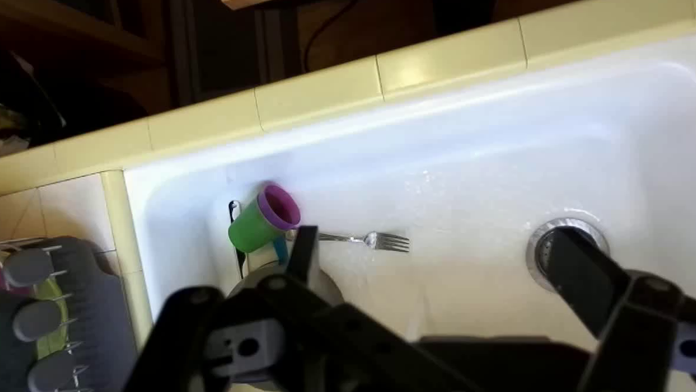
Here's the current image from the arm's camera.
<question>How far away from the viewer does the white sink at column 471, row 178 sit? A rough figure will do. Tell me briefly.</question>
<answer>About 68 centimetres from the camera.</answer>
<question>Point column 217, row 88 farther than point column 514, row 58 by? A rough figure will do. Tell me briefly.</question>
<answer>Point column 217, row 88 sits 123 centimetres further back.</answer>
<question>depth from camera for the fork at column 384, row 241
A rough figure will do. Tell me briefly.</question>
<answer>About 72 centimetres.</answer>
<question>So how far away from us is point column 413, row 295 in this picture? A rough figure will do. Tell me briefly.</question>
<answer>About 72 centimetres from the camera.</answer>
<question>Based on this photo, what's the distance between point column 319, row 44 and the white sink at column 471, row 178? A rough figure will do. Tell me briefly.</question>
<answer>~112 centimetres</answer>
<question>I need to know which of point column 472, row 90 and point column 319, row 44 is farther from the camera. Tell me briefly.</question>
<answer>Point column 319, row 44 sits farther back.</answer>
<question>depth of point column 255, row 127
A rough figure will do. Tell me briefly.</question>
<answer>Its depth is about 58 centimetres.</answer>
<question>Is point column 252, row 159 more than 40 centimetres from where the picture was taken?</question>
<answer>yes</answer>
